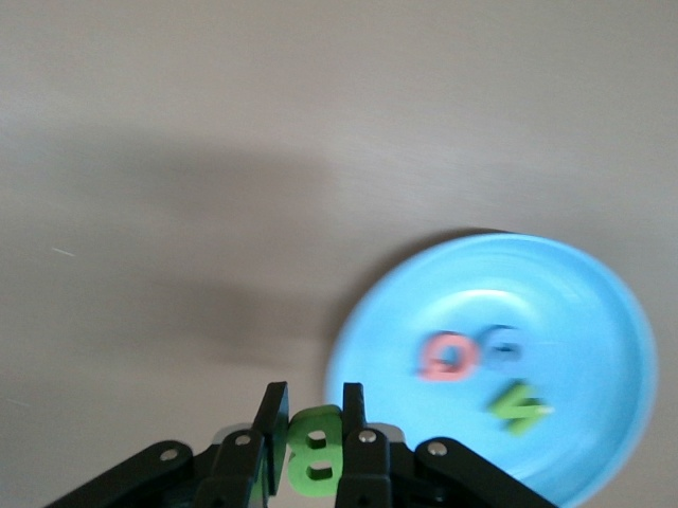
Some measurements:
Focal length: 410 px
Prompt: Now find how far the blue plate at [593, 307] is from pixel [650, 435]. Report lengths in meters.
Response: 0.116 m

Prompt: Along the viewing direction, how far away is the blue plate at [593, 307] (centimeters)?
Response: 25.6 cm

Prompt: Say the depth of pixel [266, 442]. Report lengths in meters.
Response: 0.122 m

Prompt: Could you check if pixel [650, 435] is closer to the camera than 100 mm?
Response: nope

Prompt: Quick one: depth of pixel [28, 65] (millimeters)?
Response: 228 mm

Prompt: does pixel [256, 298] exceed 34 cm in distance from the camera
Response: nope

